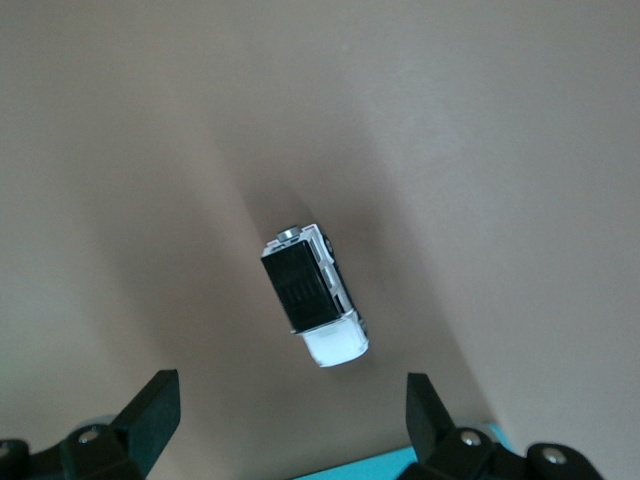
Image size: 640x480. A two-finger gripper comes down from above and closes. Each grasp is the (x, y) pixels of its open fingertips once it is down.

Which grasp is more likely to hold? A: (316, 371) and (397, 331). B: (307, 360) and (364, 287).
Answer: B

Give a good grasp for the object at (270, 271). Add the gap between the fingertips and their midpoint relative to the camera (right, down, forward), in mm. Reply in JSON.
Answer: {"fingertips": [[277, 316], [358, 270]], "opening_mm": 85, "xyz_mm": [-5, 46, 339]}

